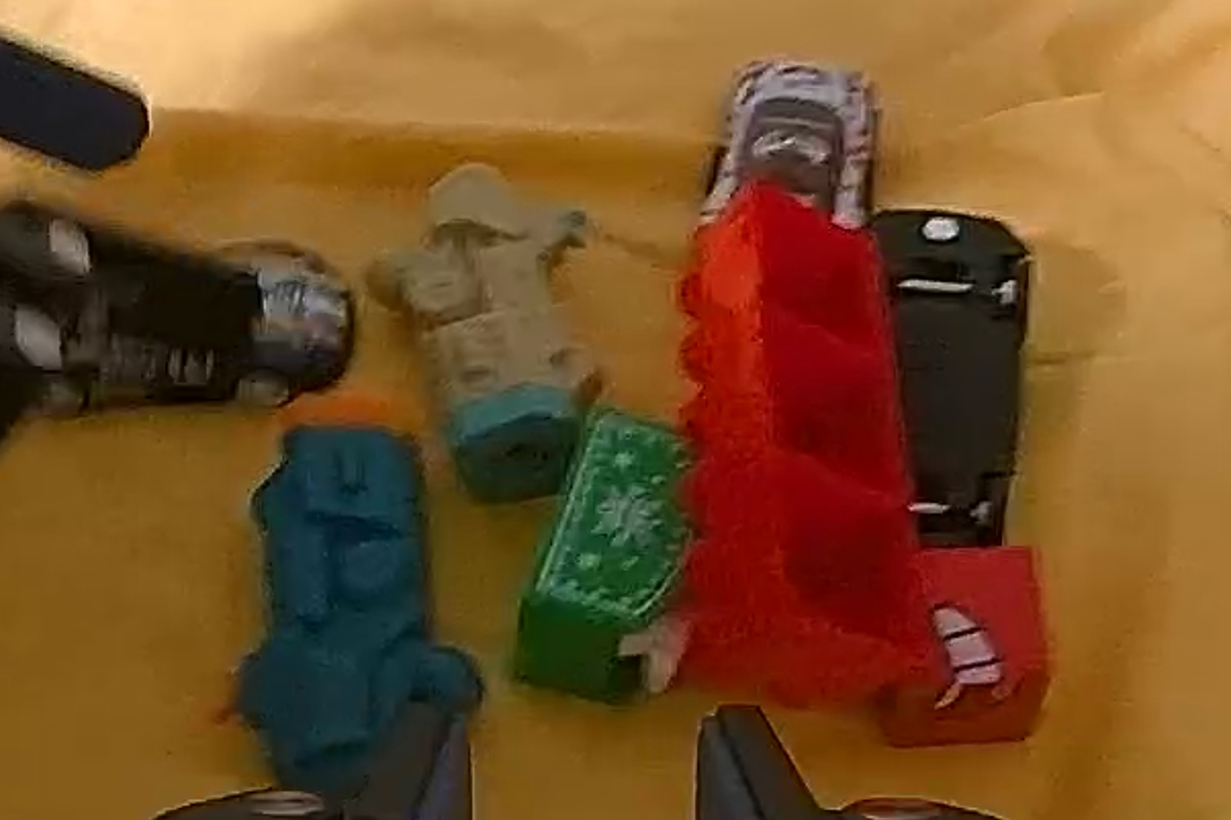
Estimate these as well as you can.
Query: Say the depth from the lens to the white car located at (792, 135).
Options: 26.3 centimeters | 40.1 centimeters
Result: 26.3 centimeters
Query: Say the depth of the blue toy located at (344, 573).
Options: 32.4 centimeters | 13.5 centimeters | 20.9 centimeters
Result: 20.9 centimeters
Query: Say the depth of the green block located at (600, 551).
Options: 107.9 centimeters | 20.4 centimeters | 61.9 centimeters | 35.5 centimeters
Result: 20.4 centimeters
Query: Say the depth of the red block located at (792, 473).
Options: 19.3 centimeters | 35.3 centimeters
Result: 19.3 centimeters
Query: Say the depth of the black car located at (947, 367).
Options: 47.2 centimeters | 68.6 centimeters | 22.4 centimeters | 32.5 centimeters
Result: 22.4 centimeters
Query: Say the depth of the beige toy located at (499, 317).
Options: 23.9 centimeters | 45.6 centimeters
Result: 23.9 centimeters
